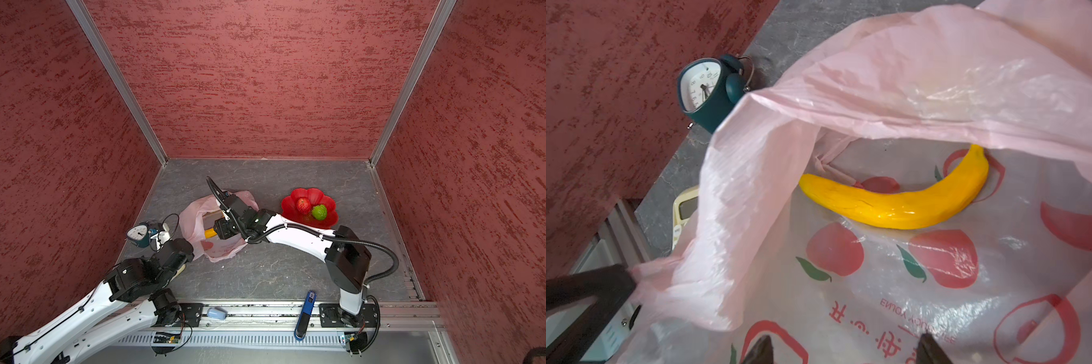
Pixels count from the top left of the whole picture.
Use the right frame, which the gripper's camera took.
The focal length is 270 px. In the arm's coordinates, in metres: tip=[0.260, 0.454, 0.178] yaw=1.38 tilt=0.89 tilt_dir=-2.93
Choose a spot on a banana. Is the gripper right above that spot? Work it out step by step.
Banana: at (897, 207)
Spot straight below the gripper: (918, 319)
Offset right in the picture: about -0.005 m
Offset up in the picture: about 0.087 m
Picture right, in the arm's axes = (cos(yaw), sin(yaw)) = (cos(1.38), sin(1.38)) = (0.190, 0.982)
Picture up, in the arm's axes = (-sin(yaw), cos(yaw)) = (-0.982, 0.190)
Move = offset right * picture right + offset up * picture up = -0.005 * (0.190, 0.982) + 0.087 * (-0.982, 0.190) = (-0.086, 0.012) m
Target = tip + move = (0.260, 0.454) + (-0.086, 0.012) = (0.174, 0.466) m
Length of the move = sqrt((-0.086)^2 + 0.012^2) = 0.087 m
Lined up (within 0.02 m)? 0.087 >= 0.02, so no
